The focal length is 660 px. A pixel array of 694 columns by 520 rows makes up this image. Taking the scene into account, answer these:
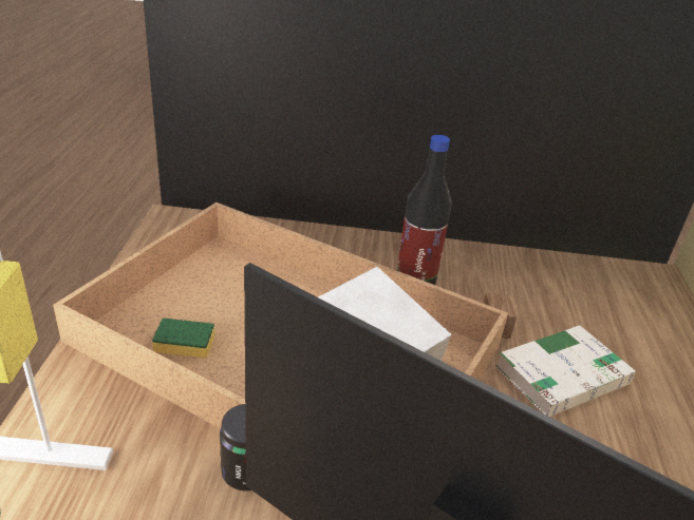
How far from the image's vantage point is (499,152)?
136.2 centimetres

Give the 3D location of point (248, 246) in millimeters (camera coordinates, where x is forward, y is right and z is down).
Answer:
(1297, -195, -27)

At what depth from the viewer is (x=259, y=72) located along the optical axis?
1.312 metres

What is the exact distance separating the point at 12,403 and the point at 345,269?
1.090 metres

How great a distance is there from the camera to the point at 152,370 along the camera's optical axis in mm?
944

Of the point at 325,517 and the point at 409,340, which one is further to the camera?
the point at 409,340

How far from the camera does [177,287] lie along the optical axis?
3.869 feet

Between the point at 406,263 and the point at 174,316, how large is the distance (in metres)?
0.417

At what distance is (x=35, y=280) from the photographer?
2.152m

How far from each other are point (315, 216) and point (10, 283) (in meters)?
0.878

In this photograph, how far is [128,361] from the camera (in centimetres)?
96.7

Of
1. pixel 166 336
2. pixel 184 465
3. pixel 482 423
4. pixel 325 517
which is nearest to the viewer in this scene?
pixel 482 423

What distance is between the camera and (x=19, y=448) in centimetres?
85.3

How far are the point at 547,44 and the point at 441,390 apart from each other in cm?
93.2

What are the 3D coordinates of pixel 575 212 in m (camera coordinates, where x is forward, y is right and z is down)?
(1.423, 0.486, -0.101)

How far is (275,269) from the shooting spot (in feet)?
4.099

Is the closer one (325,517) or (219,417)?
(325,517)
